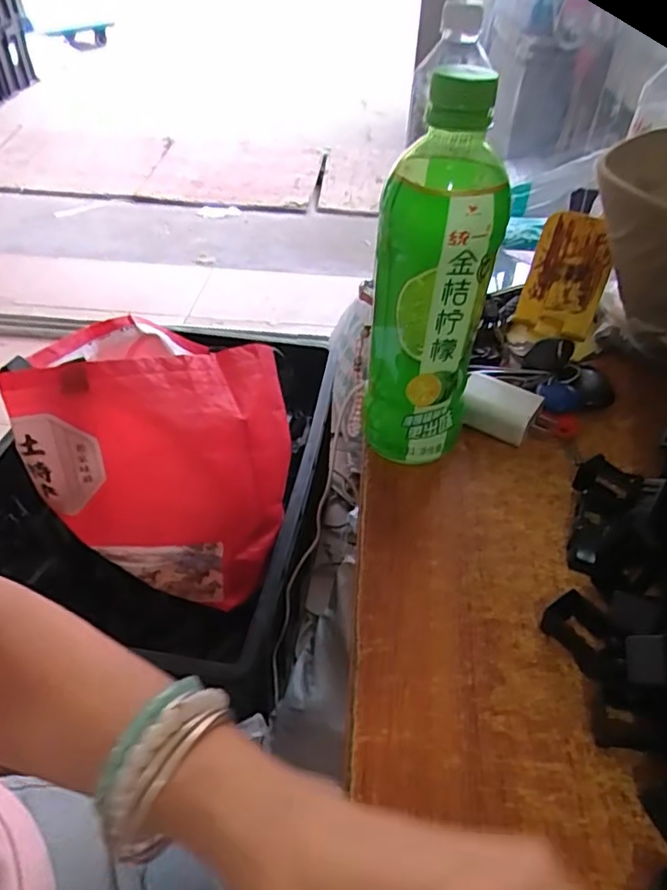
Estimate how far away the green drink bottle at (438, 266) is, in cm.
33.8
